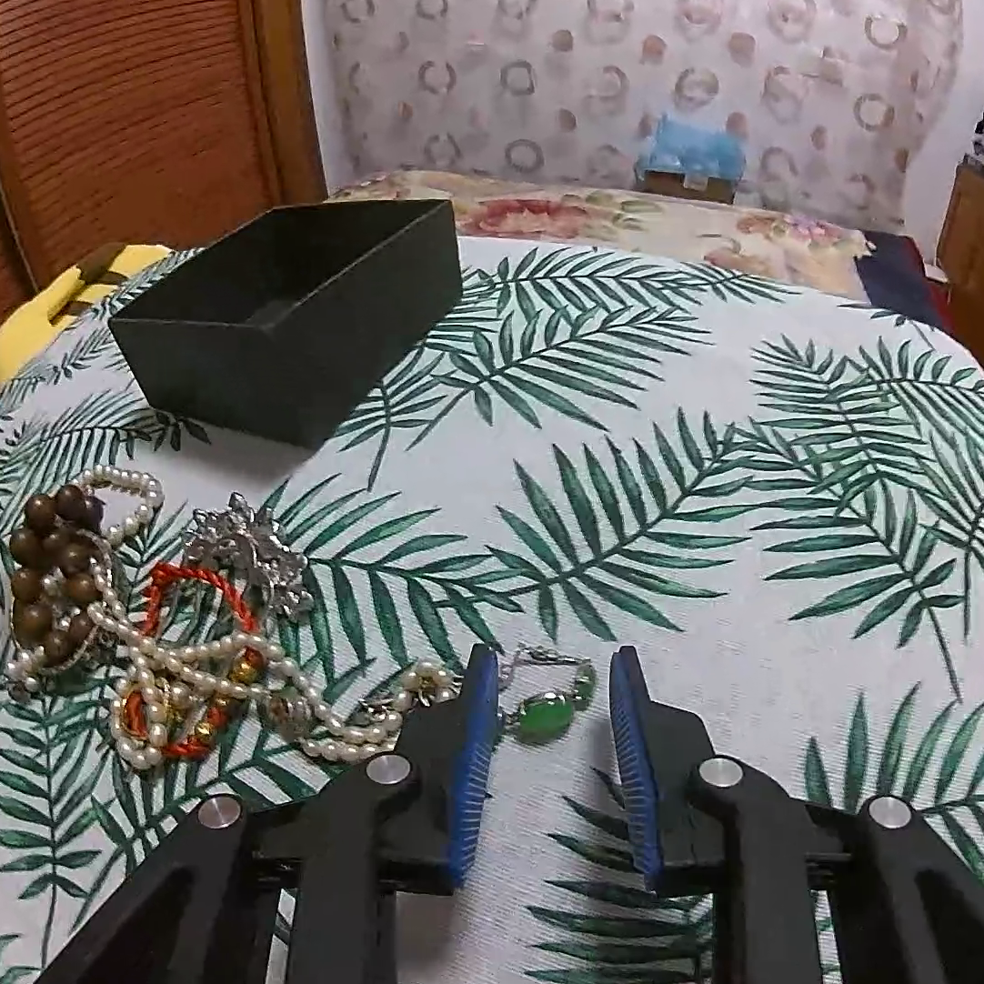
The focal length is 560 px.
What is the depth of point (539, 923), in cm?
10.3
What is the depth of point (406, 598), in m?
0.161
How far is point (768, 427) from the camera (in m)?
0.206
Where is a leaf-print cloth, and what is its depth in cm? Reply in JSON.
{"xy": [776, 489], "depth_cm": 18.5}
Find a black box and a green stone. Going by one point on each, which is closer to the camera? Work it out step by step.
Black box: pixel (271, 333), depth ≈ 16.0 cm
Green stone: pixel (544, 718), depth ≈ 13.1 cm
Depths: 13.1 < 16.0
Answer: green stone
